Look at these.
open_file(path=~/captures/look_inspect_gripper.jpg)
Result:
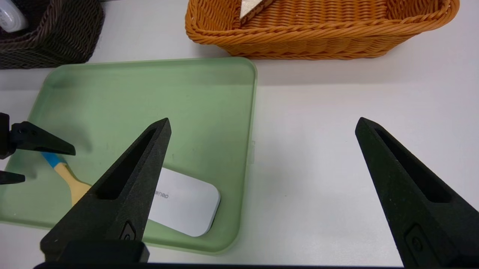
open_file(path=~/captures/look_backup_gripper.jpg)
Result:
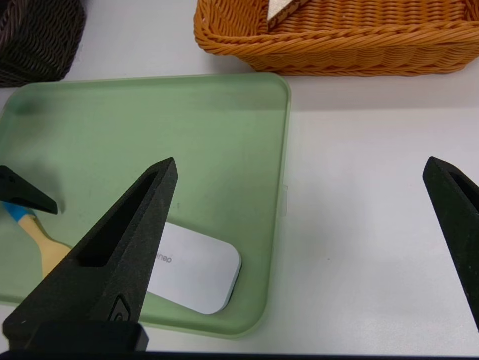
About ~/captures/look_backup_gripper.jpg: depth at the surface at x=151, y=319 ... 0.305 metres
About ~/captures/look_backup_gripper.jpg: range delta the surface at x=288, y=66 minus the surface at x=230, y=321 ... 0.056 metres
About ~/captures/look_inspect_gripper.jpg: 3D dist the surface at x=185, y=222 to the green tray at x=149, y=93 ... 0.218 metres
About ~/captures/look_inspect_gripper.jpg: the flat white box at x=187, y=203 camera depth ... 0.277 metres
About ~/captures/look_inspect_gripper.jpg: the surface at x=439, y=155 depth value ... 0.273 metres
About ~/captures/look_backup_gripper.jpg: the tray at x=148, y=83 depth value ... 0.414 metres
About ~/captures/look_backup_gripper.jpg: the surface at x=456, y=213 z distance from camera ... 0.087 metres
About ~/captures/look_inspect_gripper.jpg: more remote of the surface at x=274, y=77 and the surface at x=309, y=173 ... the surface at x=274, y=77
